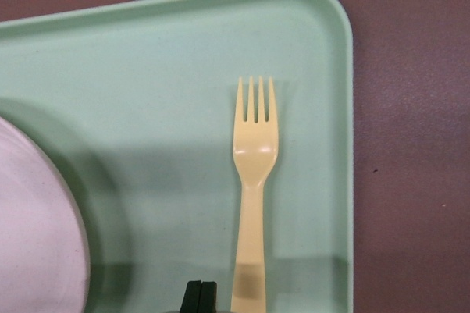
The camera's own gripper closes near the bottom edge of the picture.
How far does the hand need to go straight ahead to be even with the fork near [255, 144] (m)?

Approximately 0.013 m

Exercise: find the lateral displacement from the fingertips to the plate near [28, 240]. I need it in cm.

Left 12.1 cm

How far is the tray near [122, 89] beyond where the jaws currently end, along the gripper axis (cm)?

Approximately 3.1 cm

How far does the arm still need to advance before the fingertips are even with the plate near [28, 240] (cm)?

Approximately 4.4 cm

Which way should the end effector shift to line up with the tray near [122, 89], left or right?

Left

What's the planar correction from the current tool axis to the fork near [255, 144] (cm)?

Right 2.9 cm; up 8.3 cm

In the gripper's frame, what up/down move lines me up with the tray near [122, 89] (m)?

Up 0.117 m

